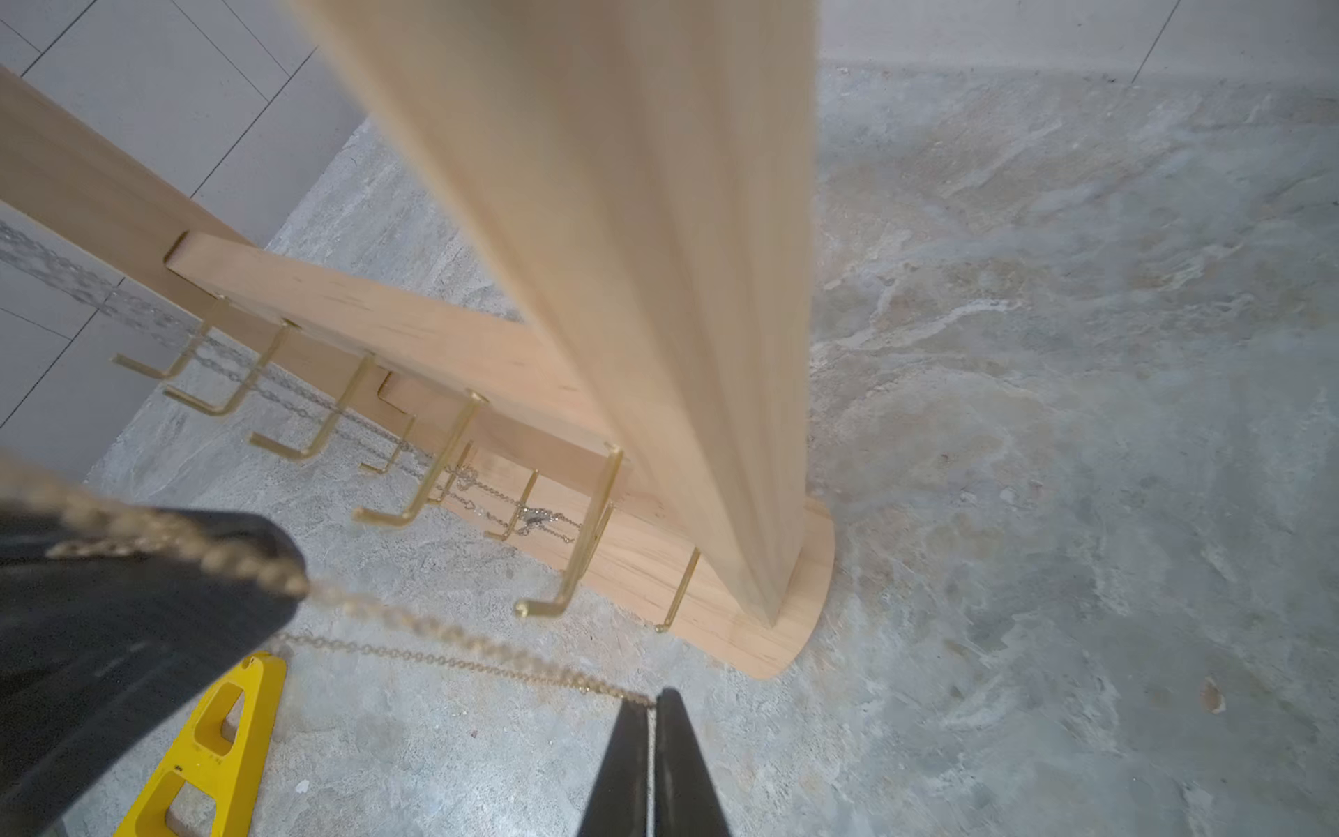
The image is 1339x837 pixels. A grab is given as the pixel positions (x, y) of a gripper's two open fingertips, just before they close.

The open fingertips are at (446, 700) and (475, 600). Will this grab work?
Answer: Yes

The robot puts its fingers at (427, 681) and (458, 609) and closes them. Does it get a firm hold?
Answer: Yes

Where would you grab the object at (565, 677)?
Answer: [[428, 688], [456, 601]]

